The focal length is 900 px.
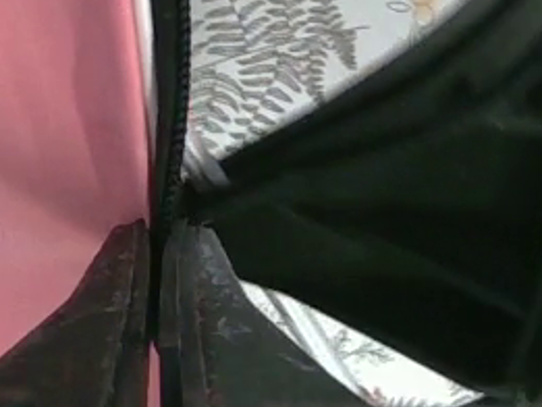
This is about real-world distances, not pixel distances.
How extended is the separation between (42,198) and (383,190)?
63 mm

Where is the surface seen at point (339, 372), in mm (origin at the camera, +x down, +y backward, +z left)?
(69, -380, -27)

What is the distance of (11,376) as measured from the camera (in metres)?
0.082

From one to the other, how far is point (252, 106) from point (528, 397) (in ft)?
0.543

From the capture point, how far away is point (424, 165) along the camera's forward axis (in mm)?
163

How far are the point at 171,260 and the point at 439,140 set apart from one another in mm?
58

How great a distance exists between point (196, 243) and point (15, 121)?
43mm

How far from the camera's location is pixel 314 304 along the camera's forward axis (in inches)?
7.68

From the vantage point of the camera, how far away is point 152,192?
136 millimetres

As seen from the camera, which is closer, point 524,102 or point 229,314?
point 229,314

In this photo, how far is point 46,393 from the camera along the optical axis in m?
0.078

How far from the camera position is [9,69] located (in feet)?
0.473

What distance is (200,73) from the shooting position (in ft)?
0.978

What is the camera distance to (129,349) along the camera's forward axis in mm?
91

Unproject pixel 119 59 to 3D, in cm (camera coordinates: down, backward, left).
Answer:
(-2.2, -13.4, 2.3)

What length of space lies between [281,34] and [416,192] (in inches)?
6.10

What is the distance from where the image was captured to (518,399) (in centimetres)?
17.7

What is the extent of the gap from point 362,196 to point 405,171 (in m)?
0.012

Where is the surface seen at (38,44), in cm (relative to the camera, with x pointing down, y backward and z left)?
(-2.6, -14.0, 3.8)
